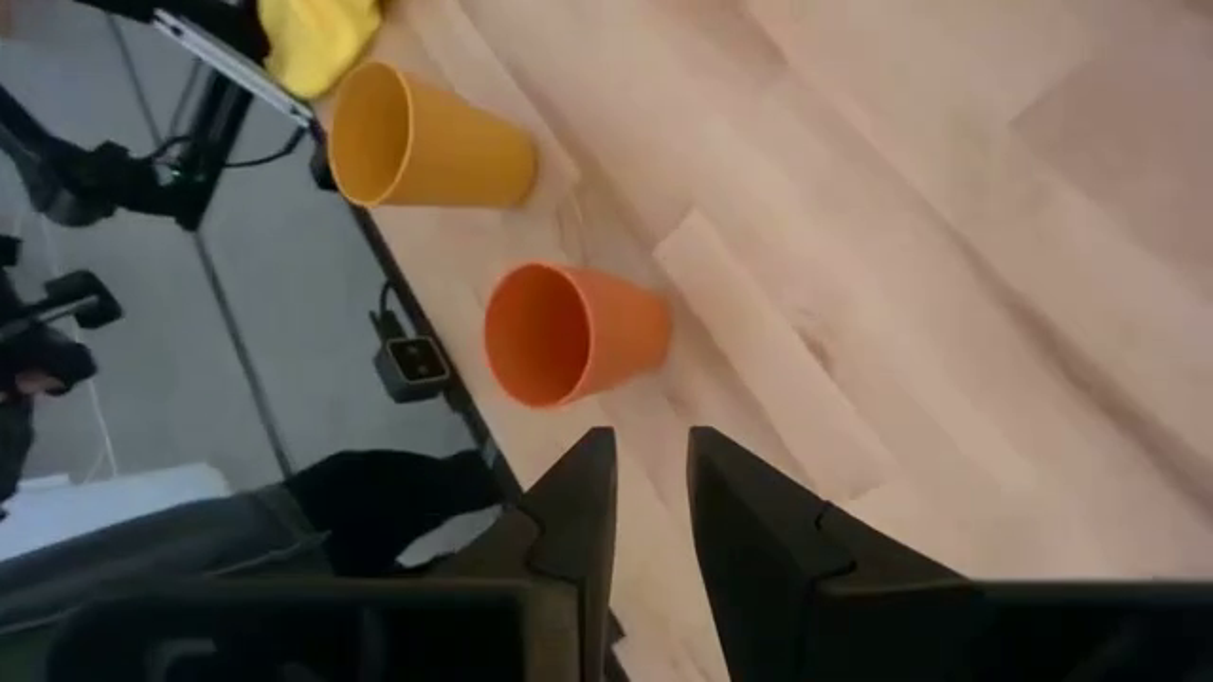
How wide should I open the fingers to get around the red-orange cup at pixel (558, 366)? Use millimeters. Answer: I'd put it at 66 millimeters.
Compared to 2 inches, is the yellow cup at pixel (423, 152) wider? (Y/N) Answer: Y
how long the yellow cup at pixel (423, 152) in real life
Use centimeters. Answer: close to 13.0 centimeters
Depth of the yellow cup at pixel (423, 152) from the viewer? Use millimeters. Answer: It's 357 millimeters away.
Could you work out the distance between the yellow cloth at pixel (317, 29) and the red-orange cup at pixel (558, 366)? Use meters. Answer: Looks like 0.424 meters.
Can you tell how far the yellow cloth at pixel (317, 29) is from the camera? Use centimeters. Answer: Around 55.7 centimeters.
